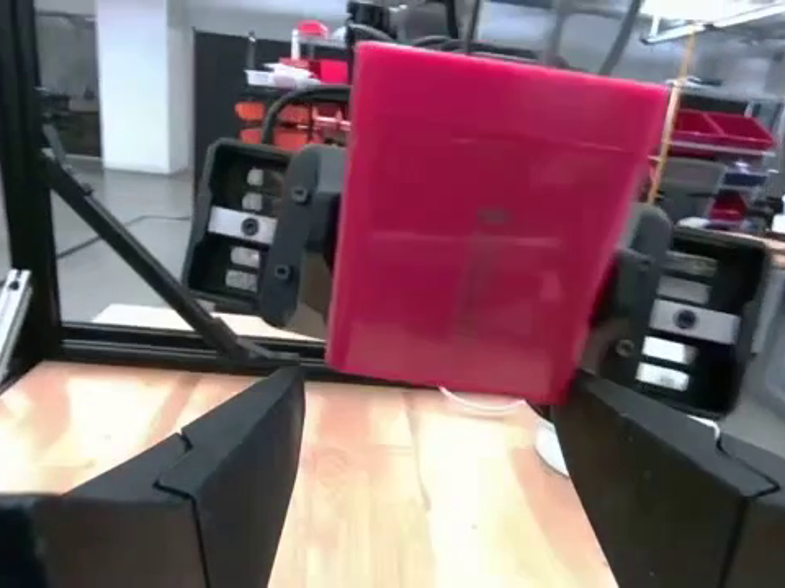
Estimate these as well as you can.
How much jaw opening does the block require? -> It's about 0.044 metres across.
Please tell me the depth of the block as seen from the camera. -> It's roughly 0.083 metres from the lens.
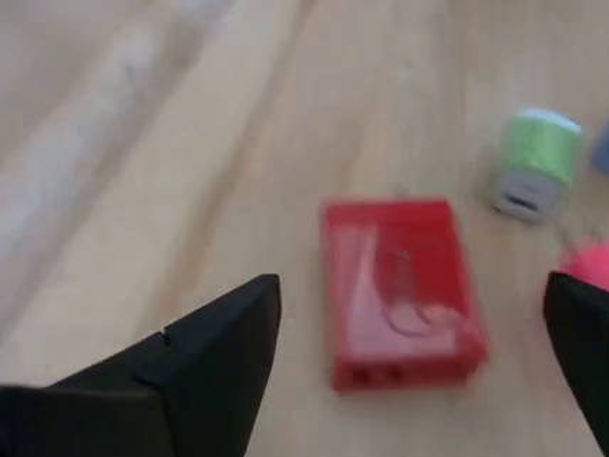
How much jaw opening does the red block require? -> It's about 0.042 metres across.
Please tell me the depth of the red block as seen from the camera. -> It's roughly 0.129 metres from the lens.
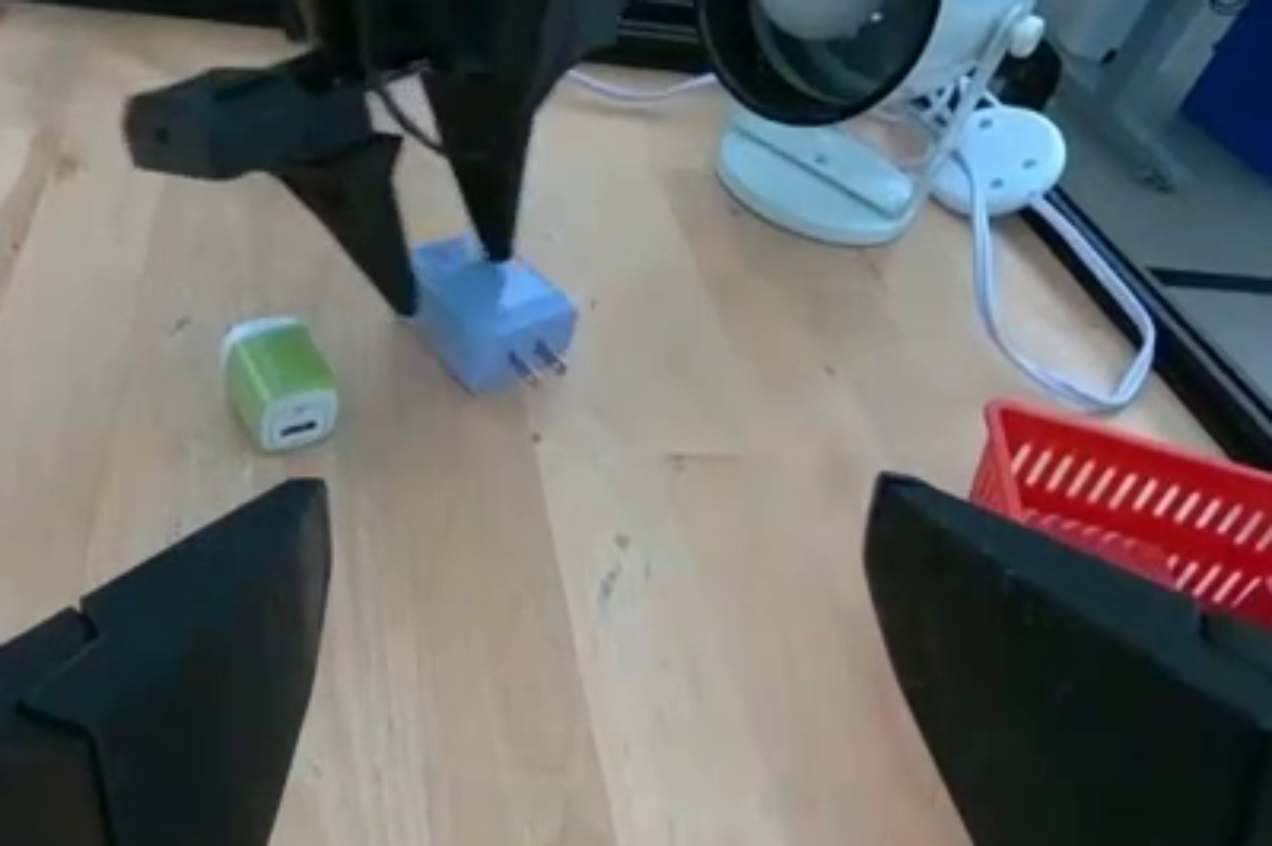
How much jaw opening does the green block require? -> It's about 0.036 metres across.
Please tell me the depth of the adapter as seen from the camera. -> It's roughly 0.354 metres from the lens.
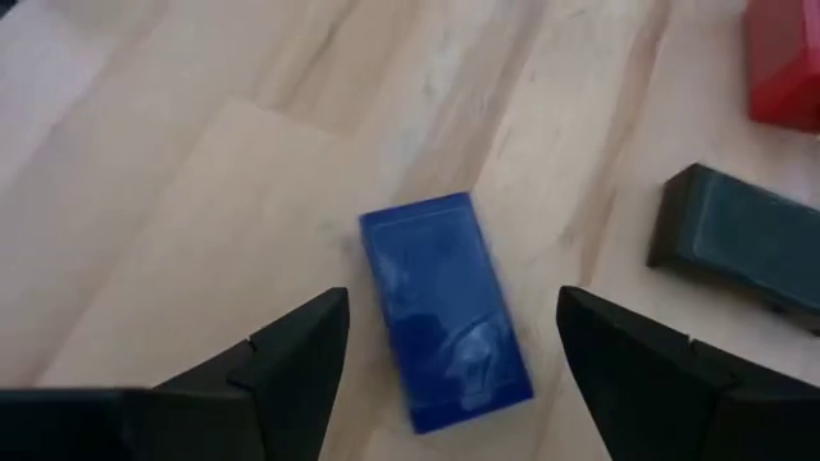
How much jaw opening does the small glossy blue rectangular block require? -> It's about 0.032 metres across.
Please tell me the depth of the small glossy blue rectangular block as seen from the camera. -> It's roughly 0.109 metres from the lens.
